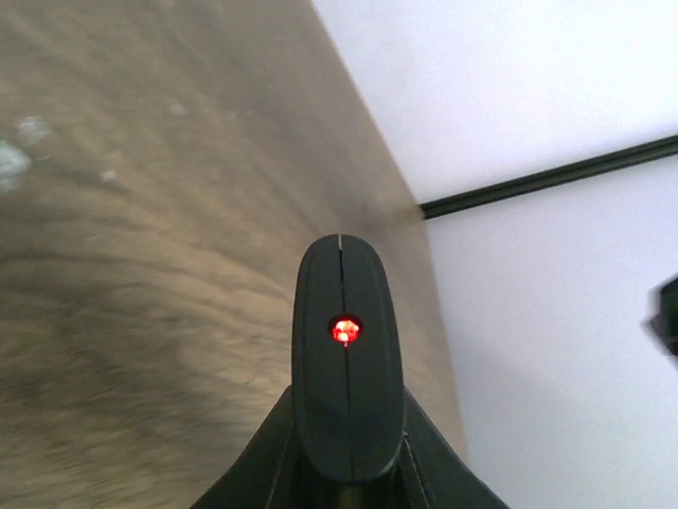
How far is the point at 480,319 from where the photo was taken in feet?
2.724

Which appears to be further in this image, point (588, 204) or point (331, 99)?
point (588, 204)

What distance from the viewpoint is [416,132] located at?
72.6 cm

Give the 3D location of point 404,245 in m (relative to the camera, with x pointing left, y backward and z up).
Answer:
(-0.090, -0.614, 0.019)

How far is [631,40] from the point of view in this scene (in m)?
0.588

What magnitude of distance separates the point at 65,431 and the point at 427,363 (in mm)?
510

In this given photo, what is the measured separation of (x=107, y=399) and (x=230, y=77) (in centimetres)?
18.7

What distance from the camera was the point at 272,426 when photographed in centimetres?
6.3

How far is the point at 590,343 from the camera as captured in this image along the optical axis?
0.742m

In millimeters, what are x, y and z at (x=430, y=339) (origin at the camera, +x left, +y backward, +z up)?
(-134, -637, -125)

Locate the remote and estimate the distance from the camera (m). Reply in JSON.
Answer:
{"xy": [348, 361], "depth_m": 0.055}

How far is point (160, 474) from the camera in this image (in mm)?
131

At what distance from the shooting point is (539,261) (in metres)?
0.828

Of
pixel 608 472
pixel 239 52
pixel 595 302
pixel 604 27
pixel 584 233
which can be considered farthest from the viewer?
pixel 584 233

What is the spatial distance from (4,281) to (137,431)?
5.8 centimetres

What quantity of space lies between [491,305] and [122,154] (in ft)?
2.598

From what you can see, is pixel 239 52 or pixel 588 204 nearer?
pixel 239 52

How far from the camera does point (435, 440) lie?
62 mm
